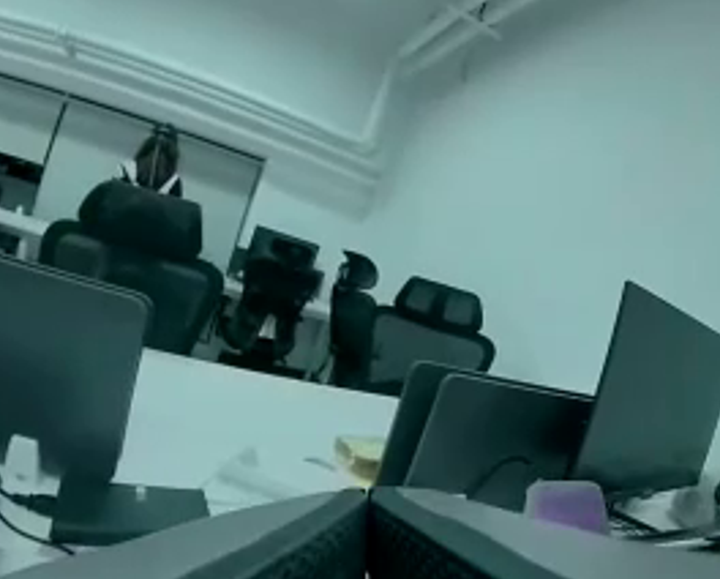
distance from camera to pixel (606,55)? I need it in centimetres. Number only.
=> 166.5
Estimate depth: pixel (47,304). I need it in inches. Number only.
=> 15.2
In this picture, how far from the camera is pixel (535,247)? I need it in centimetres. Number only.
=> 185.4
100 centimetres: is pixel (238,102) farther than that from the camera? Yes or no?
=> Yes
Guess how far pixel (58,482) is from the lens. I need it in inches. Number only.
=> 16.1
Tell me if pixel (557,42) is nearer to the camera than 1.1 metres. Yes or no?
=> No
